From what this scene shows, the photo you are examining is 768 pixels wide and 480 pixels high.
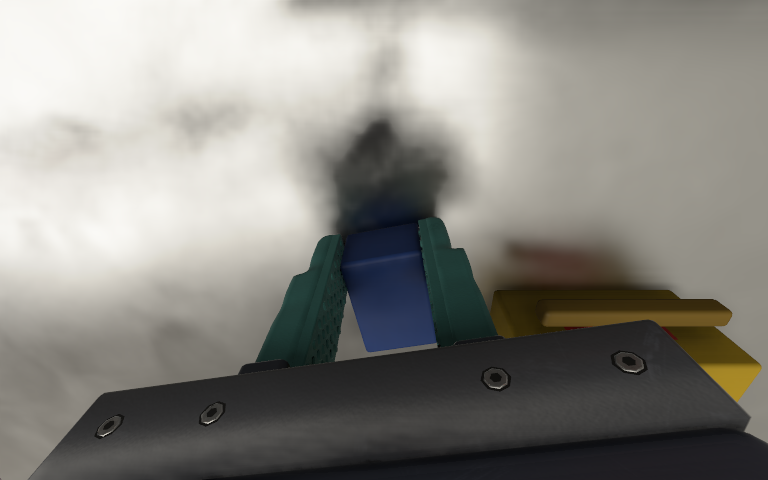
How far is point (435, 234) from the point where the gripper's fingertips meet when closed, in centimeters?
3.1

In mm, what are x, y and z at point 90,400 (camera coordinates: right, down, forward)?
(-188, 103, 218)

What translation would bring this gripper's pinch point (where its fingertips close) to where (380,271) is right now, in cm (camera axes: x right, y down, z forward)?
(-0.1, 1.0, -1.6)

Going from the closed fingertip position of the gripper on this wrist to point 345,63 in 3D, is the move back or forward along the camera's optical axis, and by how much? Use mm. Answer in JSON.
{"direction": "back", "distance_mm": 26}

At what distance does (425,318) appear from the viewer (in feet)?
0.484

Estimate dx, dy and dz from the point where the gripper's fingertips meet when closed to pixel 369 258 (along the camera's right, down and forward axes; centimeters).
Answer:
(-0.5, 0.5, -1.7)

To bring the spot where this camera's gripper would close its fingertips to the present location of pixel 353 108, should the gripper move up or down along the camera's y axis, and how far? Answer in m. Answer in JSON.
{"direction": "up", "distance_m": 0.054}

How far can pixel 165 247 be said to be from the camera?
0.164m

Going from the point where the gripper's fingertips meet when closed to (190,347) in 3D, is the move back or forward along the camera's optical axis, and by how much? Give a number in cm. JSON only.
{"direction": "forward", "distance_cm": 4.3}

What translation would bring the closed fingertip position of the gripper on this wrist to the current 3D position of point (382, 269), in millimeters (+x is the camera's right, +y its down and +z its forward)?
(0, 9, -17)

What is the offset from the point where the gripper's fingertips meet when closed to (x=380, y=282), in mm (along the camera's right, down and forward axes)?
(-1, 15, -14)

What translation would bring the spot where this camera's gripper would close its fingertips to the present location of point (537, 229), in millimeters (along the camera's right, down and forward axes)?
(72, -8, 5)

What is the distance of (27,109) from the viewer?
135mm

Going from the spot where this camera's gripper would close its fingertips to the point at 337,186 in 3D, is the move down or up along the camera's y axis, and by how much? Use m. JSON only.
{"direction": "up", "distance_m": 0.026}

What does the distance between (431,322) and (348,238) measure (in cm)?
5.2

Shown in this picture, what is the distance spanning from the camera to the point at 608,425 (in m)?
0.046

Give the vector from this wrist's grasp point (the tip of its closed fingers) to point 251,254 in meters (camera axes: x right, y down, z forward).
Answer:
(-0.064, 0.004, 0.013)

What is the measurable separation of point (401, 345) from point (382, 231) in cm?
5.3

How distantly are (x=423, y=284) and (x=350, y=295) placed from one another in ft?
0.101

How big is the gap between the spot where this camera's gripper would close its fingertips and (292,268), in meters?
0.050
